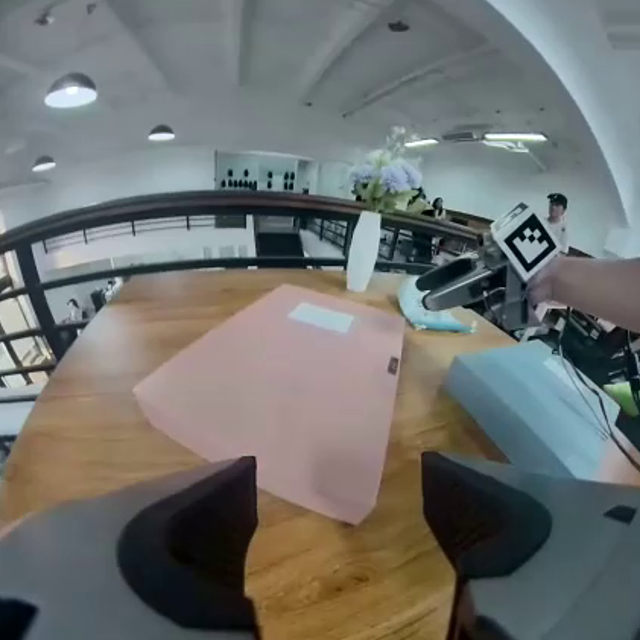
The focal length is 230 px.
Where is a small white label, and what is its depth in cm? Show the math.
Position in the image: (310, 313)
Opposite edges: (293, 309), (351, 325)
Size in the image = √((351 - 293)² + (325 - 309)²) = 60 px
True size ≈ 9.0 cm
Distance from the camera = focal length × true size / size in the image = 230 × 9.0 / 60 = 34.5 cm
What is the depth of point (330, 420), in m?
0.193
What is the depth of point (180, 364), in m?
0.214
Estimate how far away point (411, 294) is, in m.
0.559
